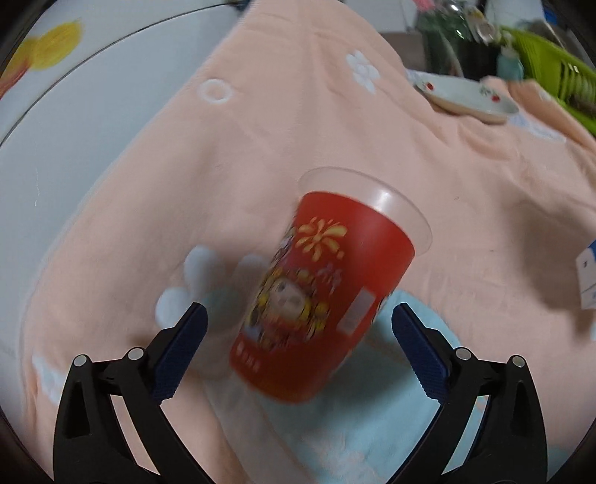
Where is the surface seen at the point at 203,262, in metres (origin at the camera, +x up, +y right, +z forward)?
(-0.015, -0.067, 0.150)

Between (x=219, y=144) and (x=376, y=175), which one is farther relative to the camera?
(x=376, y=175)

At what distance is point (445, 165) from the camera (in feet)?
0.628

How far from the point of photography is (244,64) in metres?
0.143

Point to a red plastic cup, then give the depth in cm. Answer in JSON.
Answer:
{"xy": [324, 309], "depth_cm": 9.9}

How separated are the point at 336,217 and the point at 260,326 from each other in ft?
0.210

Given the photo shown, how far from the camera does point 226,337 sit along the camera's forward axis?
0.511ft

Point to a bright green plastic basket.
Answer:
[551,75]

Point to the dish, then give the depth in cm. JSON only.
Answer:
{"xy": [469, 97], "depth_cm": 25.4}

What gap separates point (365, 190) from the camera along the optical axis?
108 millimetres

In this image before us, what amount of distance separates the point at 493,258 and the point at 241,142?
21.6 cm

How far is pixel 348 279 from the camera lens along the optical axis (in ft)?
0.330

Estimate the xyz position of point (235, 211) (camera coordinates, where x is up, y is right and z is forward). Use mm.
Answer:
(21, -46, 162)

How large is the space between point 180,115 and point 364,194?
0.137 metres

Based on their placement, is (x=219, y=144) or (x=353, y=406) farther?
(x=219, y=144)

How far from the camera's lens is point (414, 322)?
90 mm

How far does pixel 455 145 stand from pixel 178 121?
0.270 meters

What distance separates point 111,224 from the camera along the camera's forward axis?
0.099 metres

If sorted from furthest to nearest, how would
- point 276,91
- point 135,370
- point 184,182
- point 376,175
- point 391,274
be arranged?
point 376,175
point 276,91
point 184,182
point 391,274
point 135,370

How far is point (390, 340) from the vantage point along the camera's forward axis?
0.135 meters
